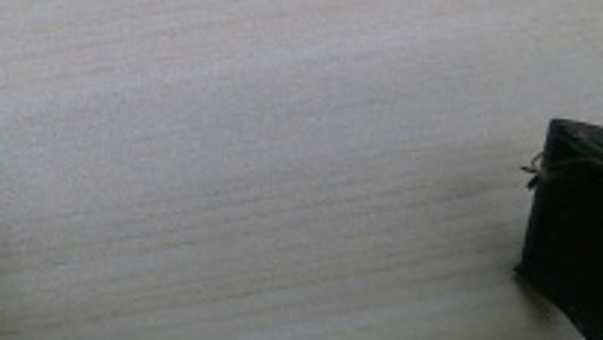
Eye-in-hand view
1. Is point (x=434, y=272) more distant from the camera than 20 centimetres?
no
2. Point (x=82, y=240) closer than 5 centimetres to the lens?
no
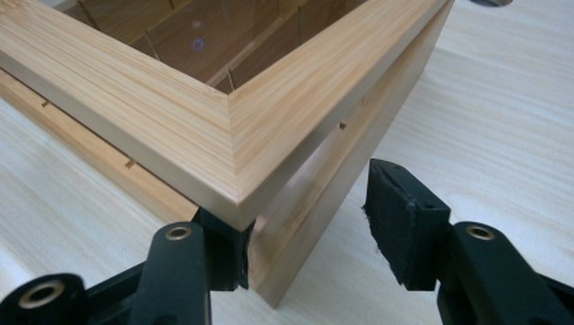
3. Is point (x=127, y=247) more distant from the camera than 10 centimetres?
yes
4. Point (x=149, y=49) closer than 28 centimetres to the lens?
yes
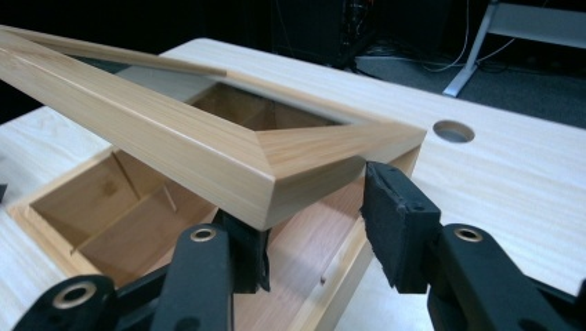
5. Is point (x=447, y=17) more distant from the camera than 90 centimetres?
yes
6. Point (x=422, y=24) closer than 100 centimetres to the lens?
no
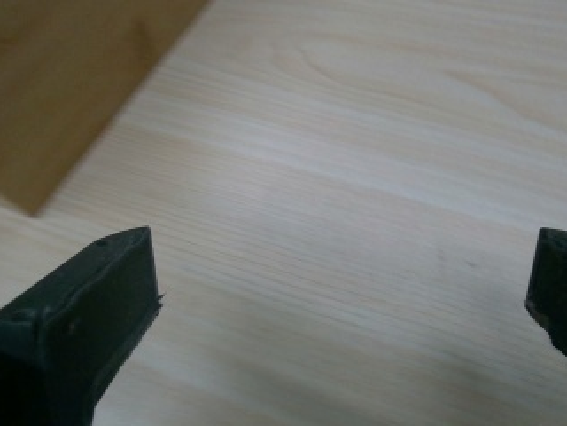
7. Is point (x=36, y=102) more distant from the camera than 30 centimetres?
no
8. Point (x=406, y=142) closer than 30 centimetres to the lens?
yes
